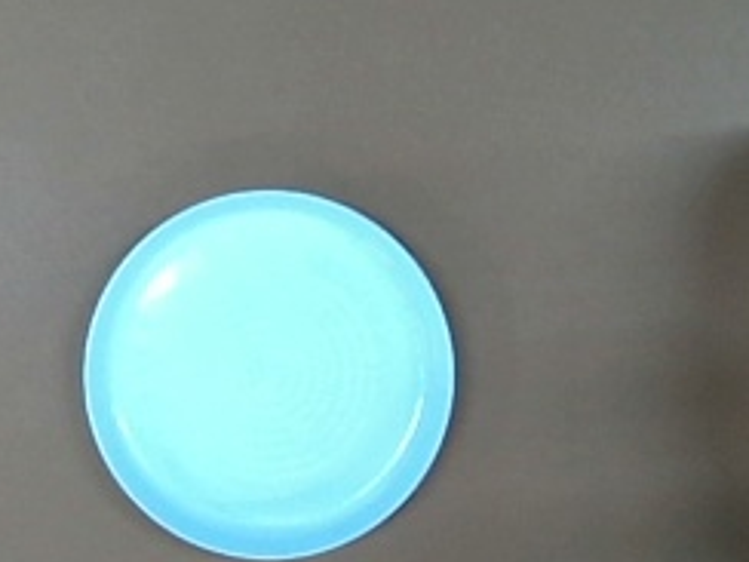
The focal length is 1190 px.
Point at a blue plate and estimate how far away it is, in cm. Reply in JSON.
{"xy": [268, 363], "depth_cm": 60.8}
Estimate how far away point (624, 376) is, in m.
0.608
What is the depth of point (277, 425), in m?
0.610
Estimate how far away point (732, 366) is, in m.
0.606
